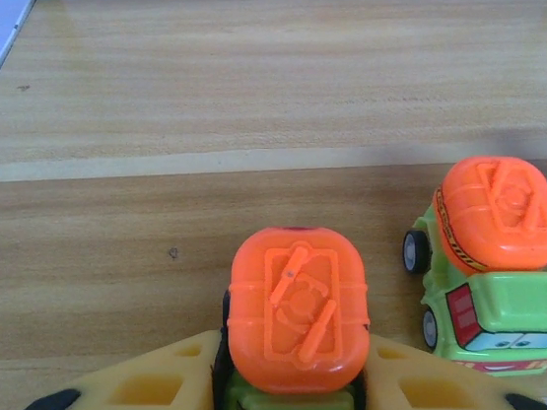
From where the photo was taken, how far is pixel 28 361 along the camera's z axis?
0.344 ft

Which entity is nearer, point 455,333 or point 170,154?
point 455,333

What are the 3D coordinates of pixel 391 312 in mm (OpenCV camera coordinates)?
(34, 31, 110)

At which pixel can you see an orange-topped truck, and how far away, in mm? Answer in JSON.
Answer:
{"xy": [298, 311], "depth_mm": 70}

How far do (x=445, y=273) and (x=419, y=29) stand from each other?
13.5cm

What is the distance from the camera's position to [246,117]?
0.153 m

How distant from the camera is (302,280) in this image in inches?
2.85

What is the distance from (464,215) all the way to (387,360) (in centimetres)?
3.8

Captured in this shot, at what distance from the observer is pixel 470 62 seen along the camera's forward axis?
0.170m

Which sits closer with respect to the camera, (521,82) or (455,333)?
(455,333)

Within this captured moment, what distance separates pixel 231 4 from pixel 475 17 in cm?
12.3

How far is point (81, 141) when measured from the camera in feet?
0.483

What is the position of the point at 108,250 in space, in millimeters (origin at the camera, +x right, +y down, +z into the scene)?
(-51, 14, 122)

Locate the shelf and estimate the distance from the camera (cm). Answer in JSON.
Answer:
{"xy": [119, 268], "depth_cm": 11.9}

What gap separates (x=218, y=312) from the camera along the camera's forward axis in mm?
111

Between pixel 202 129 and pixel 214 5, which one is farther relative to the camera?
pixel 214 5

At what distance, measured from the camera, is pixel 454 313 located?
0.300ft

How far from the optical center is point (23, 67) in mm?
171

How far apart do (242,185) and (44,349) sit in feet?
0.246
